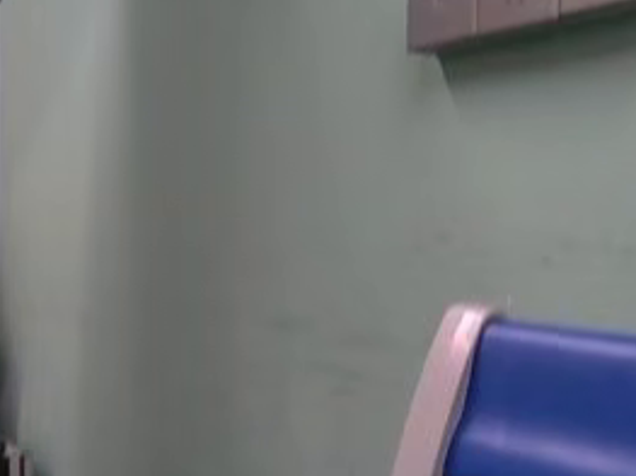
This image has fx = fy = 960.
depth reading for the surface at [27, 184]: 1.77 metres
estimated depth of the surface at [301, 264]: 1.11 metres
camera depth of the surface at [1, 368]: 1.90 metres
